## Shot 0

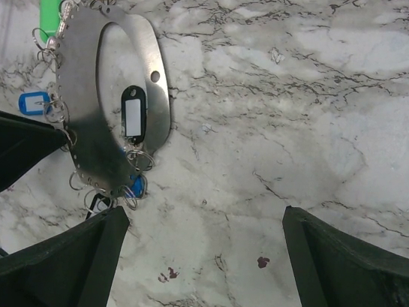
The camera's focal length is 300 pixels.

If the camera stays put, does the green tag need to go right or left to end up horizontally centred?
Right.
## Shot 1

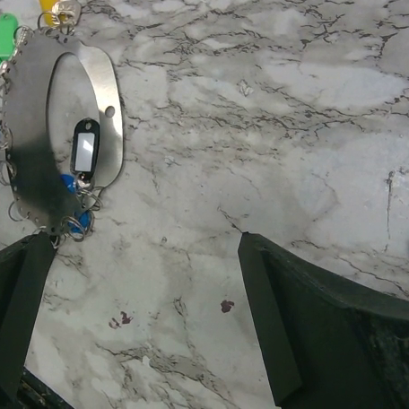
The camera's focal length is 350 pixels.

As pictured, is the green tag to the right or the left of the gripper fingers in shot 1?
Left.
